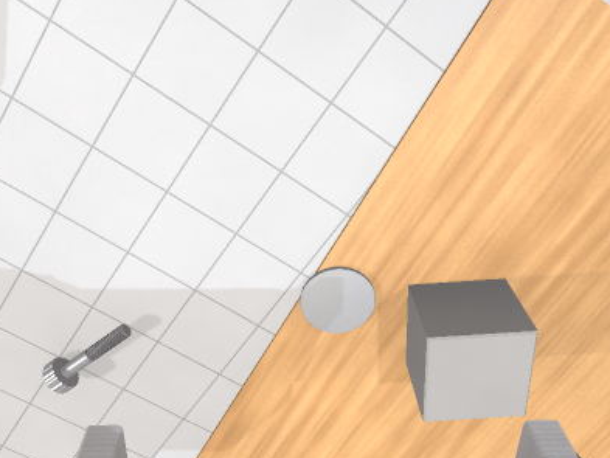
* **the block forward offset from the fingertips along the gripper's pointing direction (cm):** 6.4
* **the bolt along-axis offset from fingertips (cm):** 9.0
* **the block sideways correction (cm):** 4.8 to the right
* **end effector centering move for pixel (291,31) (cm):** 0.3 to the left, 5.7 up
